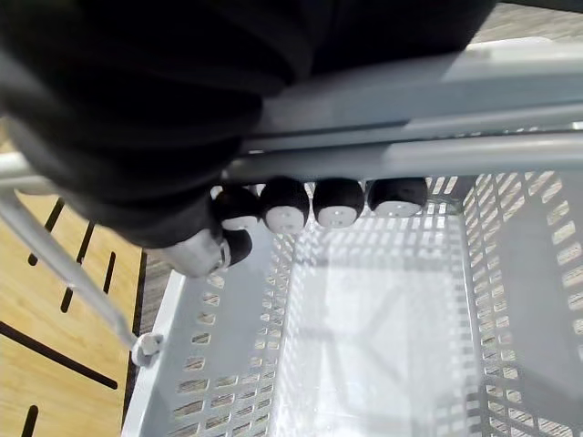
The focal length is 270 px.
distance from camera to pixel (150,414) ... 14.5 centimeters
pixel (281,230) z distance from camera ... 9.5 centimeters
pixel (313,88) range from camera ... 6.4 centimeters
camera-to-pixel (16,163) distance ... 8.4 centimeters
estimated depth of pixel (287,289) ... 34.0 centimeters
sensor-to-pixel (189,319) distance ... 17.2 centimeters
